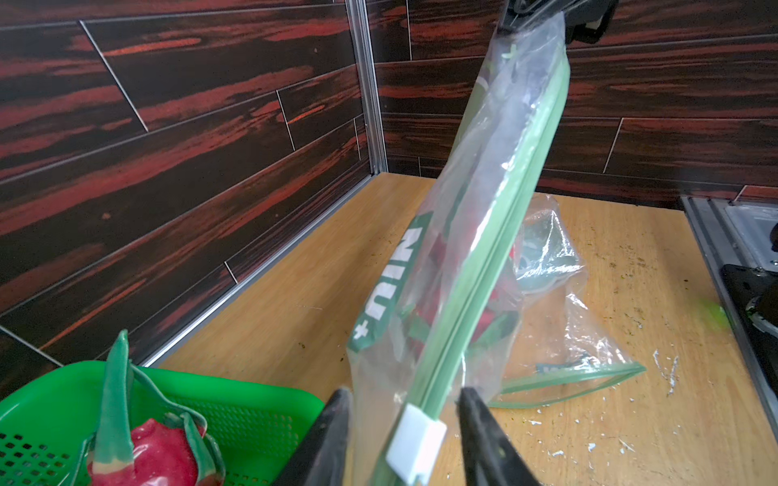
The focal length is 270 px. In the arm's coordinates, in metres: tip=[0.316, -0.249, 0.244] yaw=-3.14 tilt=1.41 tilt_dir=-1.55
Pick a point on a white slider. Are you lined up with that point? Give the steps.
White slider: pixel (416, 446)
Going straight down, the gripper lands at: (398, 400)
Offset right in the image ≈ 0.006 m
Offset up in the image ≈ -0.015 m
Image right, in the arm's axes = (cos(yaw), sin(yaw)) = (cos(-3.14), sin(-3.14)) = (-1.000, -0.002)
Image up, in the arm's axes = (-sin(yaw), cos(yaw)) = (0.002, -1.000)
Move = offset right * image right + offset up * image up = 0.006 * (-1.000, -0.002) + (-0.015) * (0.002, -1.000) = (-0.006, 0.015) m
Goal = tip + move = (0.316, -0.249) + (-0.006, 0.015) = (0.310, -0.234) m
Length of the move = sqrt((-0.006)^2 + 0.015^2) = 0.016 m
Lined up (within 0.02 m)? 0.016 < 0.02, so yes
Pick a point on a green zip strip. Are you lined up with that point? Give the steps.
Green zip strip: pixel (496, 235)
Going straight down, the gripper lands at: (398, 400)
Offset right in the image ≈ 0.042 m
Offset up in the image ≈ 0.038 m
Image right, in the arm's axes = (cos(yaw), sin(yaw)) = (cos(-3.14), sin(-3.14)) = (-1.000, -0.002)
Image up, in the arm's axes = (-sin(yaw), cos(yaw)) = (0.002, -1.000)
Move = offset right * image right + offset up * image up = 0.042 * (-1.000, -0.002) + 0.038 * (0.002, -1.000) = (-0.042, -0.038) m
Goal = tip + move = (0.316, -0.249) + (-0.042, -0.038) = (0.274, -0.287) m
Length of the move = sqrt((-0.042)^2 + (-0.038)^2) = 0.057 m
Lined up (within 0.02 m)? 0.057 >= 0.02, so no
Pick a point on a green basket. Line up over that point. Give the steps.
Green basket: pixel (252, 387)
Going straight down, the gripper lands at: (398, 400)
Offset right in the image ≈ -0.157 m
Offset up in the image ≈ 0.085 m
Image right, in the arm's axes = (cos(yaw), sin(yaw)) = (cos(-3.14), sin(-3.14)) = (-1.000, -0.002)
Image up, in the arm's axes = (-sin(yaw), cos(yaw)) = (0.002, -1.000)
Move = offset right * image right + offset up * image up = -0.157 * (-1.000, -0.002) + 0.085 * (0.002, -1.000) = (0.157, -0.085) m
Goal = tip + move = (0.316, -0.249) + (0.157, -0.085) = (0.473, -0.334) m
Length of the move = sqrt(0.157^2 + (-0.085)^2) = 0.179 m
Lined up before the move (within 0.02 m)? 0.179 >= 0.02, so no
